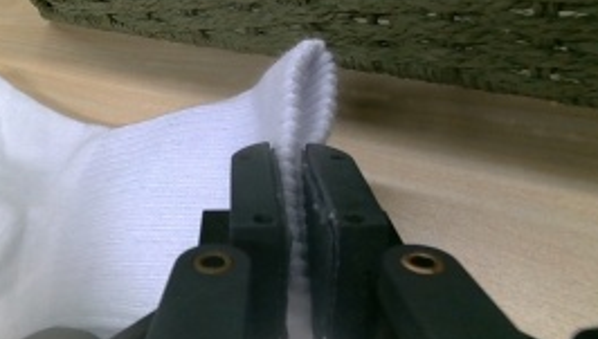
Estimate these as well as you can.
what depth is the spot at column 529, row 108 at 5.9 in
So how far away from us is the spot at column 356, row 84 in this picture? 6.7 in
Straight-line distance, the spot at column 441, row 266 to the spot at column 356, row 84? 4.2 in
At what distance from the camera does the spot at column 491, row 275 appear? 5.1 in
What is the distance between the spot at column 39, row 131 and the spot at column 230, row 304, measured point to point? 6.8 in
How far is the spot at column 340, row 52 from where the picture was taken? 6.6 in
Distance from camera: which is greater, the spot at column 39, row 131 or the spot at column 230, row 304? the spot at column 39, row 131
